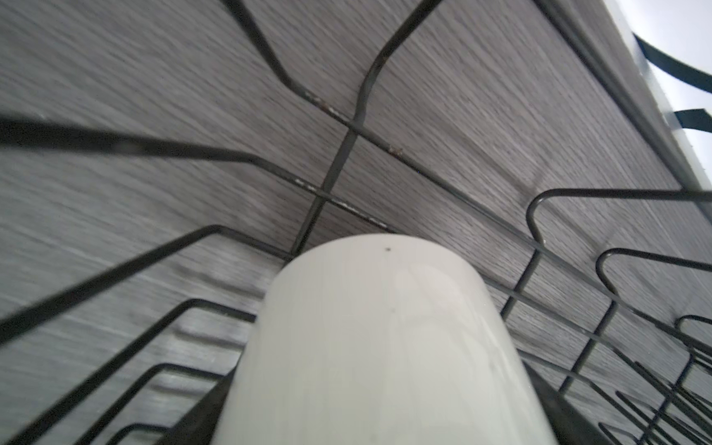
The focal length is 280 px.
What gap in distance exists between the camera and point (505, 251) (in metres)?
0.157

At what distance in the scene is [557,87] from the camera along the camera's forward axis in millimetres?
141

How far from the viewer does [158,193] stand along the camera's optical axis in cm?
10.7

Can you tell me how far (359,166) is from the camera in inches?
4.88

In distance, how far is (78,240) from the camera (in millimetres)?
105

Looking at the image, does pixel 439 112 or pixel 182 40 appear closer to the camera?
pixel 182 40

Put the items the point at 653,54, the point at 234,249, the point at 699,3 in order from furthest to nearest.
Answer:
the point at 653,54 → the point at 699,3 → the point at 234,249

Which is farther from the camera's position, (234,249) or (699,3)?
(699,3)

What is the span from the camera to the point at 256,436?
54mm

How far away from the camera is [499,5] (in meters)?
0.123

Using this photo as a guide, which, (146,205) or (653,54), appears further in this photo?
(653,54)

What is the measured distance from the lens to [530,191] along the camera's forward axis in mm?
152

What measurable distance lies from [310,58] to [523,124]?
112mm

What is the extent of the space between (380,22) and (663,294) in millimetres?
298

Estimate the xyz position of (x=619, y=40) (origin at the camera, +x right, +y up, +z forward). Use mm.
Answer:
(148, 96, 144)

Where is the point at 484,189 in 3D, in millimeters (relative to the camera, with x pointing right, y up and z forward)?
(70, 17, 144)

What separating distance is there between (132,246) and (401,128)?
115mm

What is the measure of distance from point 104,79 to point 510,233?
0.188m

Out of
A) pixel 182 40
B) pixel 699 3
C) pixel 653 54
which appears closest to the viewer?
pixel 182 40

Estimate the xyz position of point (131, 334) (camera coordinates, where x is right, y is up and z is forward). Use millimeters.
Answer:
(-88, -41, 117)

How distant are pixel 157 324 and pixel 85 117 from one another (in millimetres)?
74

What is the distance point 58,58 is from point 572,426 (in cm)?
17.2

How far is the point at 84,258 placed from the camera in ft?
0.349
